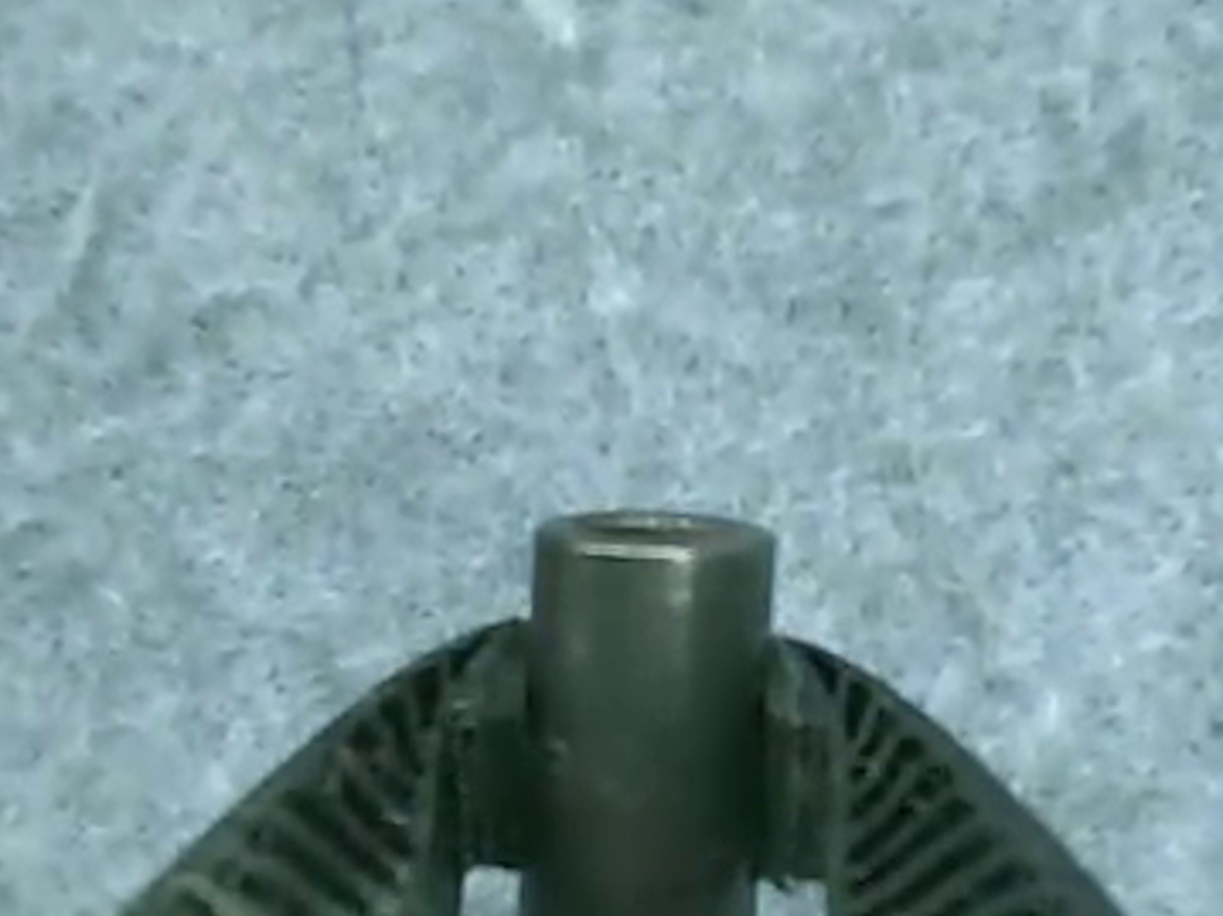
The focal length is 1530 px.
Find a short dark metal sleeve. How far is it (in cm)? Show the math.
Position in the image: (645, 601)
Endpoints: (537, 765), (762, 773)
Apparent size = √((762 − 537)² + (773 − 765)²) = 225 px
Real size ≈ 1.7 cm
Distance from the camera = focal length × real size ÷ apparent size = 1530 × 1.7 ÷ 225 = 11.6 cm
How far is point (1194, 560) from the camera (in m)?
0.153
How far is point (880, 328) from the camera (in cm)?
15.7
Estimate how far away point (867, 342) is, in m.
0.157
